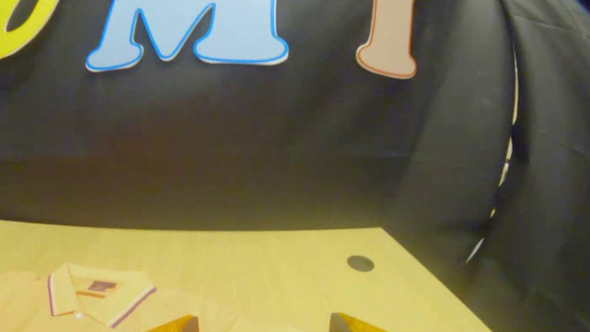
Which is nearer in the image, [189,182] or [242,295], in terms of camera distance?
[242,295]

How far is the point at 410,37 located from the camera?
0.461 meters

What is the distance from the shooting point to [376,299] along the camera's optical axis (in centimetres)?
36.1

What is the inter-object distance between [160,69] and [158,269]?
14.84 inches

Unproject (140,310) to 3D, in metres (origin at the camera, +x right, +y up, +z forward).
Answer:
(-0.202, -0.212, 0.262)

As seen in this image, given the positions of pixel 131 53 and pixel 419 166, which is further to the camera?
pixel 419 166

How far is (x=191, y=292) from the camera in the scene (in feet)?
1.081

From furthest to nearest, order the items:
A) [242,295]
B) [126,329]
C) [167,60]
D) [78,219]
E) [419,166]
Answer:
[419,166]
[78,219]
[167,60]
[242,295]
[126,329]

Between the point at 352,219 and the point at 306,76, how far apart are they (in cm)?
37.5

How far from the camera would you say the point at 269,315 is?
307 millimetres

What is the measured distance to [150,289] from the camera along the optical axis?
30.7 cm

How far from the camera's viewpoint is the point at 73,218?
1.356 feet

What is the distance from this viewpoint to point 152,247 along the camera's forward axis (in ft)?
1.380

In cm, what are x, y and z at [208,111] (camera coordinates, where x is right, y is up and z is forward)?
(-14.2, 10.8, 42.6)

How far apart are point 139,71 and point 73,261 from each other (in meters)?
0.390

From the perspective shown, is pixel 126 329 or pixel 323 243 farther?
pixel 323 243

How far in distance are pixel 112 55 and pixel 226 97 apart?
0.226 m

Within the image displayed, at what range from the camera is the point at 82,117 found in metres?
0.358

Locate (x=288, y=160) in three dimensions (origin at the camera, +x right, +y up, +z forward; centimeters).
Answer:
(-1.2, 1.1, 50.6)

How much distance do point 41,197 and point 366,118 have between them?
2.308 ft

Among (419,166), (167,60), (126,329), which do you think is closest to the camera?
(126,329)

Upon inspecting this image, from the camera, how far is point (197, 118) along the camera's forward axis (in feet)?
1.398

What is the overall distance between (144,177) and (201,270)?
21.7 cm
